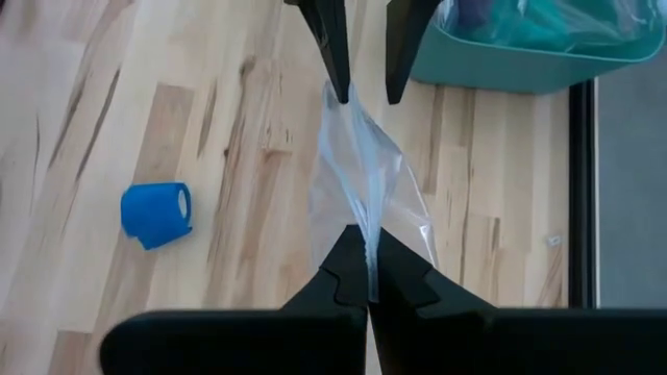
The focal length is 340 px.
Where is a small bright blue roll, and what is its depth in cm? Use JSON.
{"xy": [153, 220], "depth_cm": 32.9}
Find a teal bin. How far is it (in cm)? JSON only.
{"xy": [456, 61], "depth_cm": 37.0}
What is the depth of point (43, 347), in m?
0.34
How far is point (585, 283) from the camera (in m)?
0.41
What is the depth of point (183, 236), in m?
0.37
